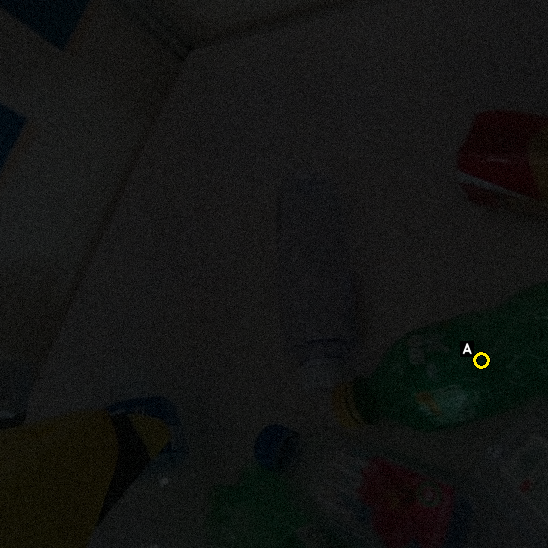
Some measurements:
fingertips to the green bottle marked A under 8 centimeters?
No.

